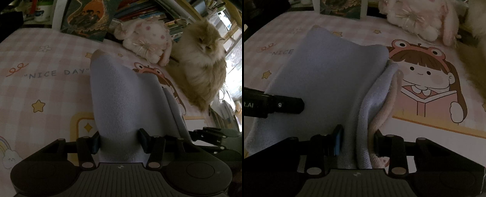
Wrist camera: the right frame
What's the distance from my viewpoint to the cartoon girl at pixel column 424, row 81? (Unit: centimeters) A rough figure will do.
Its depth is about 26 centimeters.
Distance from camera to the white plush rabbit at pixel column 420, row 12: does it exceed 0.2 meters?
Yes
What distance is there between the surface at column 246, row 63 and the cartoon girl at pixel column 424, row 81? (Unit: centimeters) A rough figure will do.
That's roughly 44 centimeters.
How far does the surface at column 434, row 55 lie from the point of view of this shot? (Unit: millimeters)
Around 310 millimeters.
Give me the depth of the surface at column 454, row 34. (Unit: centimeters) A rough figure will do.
Close to 30 centimeters.
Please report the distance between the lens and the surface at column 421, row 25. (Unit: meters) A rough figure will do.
I'd say 0.32 meters.
